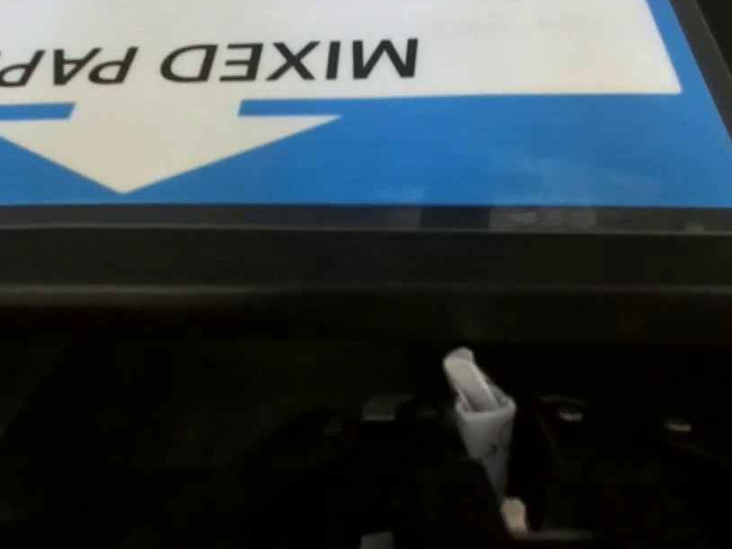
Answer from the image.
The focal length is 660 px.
Operator: Find the distance between pixel (571, 256) and the camera.
Robot: 13.9 cm
Operator: Is pixel (547, 161) nearer the camera than pixel (175, 43), or is it the reverse?
Robot: pixel (547, 161)
Operator: please estimate depth for pixel (707, 325)
Robot: 13.9 cm
Operator: Give me the range from the camera to pixel (707, 330).
Robot: 14.0 cm
Operator: What's the camera depth reading for pixel (6, 141)?
Robot: 16.7 cm
